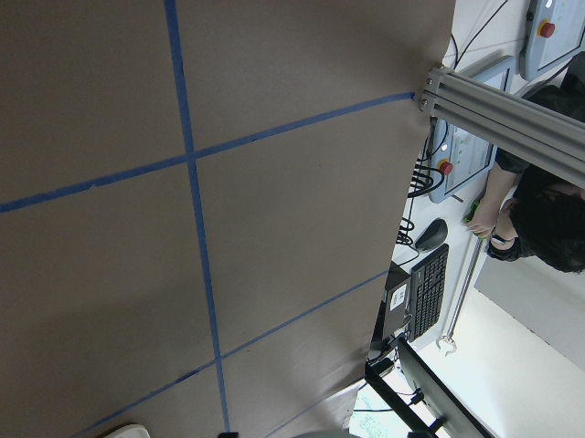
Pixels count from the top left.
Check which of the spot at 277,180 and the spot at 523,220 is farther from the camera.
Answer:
the spot at 523,220
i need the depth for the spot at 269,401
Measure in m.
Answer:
0.908 m
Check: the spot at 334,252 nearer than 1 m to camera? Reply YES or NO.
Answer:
YES
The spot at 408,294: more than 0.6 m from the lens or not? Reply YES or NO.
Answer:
YES
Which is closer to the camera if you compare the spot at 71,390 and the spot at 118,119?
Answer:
the spot at 118,119
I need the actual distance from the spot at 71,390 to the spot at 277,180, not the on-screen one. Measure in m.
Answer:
0.386 m
